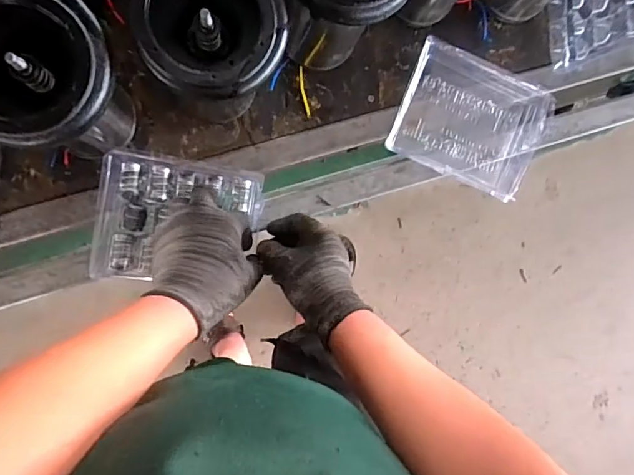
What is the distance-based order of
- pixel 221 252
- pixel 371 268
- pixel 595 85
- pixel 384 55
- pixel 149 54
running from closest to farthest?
pixel 149 54 < pixel 221 252 < pixel 384 55 < pixel 595 85 < pixel 371 268

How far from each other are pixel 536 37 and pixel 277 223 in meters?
0.423

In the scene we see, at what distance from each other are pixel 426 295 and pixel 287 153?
3.250ft

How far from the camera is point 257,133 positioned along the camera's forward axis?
1.854ft

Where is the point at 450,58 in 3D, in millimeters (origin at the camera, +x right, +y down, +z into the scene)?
(165, -222, 579)

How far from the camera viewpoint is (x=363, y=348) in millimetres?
422

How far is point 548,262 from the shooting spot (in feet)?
4.924

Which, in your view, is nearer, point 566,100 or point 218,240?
point 218,240

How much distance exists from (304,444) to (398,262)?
1155 millimetres

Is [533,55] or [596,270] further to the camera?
[596,270]

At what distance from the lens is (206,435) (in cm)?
28.1

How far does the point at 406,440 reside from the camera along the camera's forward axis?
37.8cm

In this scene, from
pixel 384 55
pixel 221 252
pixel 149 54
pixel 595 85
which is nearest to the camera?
pixel 149 54

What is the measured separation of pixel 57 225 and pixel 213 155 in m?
0.195

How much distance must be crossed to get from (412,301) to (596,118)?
0.891m

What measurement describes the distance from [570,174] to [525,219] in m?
0.210

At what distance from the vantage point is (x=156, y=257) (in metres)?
0.457

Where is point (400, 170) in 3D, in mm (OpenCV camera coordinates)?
(104, -83, 582)

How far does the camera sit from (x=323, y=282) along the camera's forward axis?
0.465 meters

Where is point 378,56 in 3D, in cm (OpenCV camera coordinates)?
(7.6, -22.5, 58.1)

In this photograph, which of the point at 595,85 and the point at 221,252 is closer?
the point at 221,252

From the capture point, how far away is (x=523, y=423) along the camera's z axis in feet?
4.910

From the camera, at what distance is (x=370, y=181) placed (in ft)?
1.906
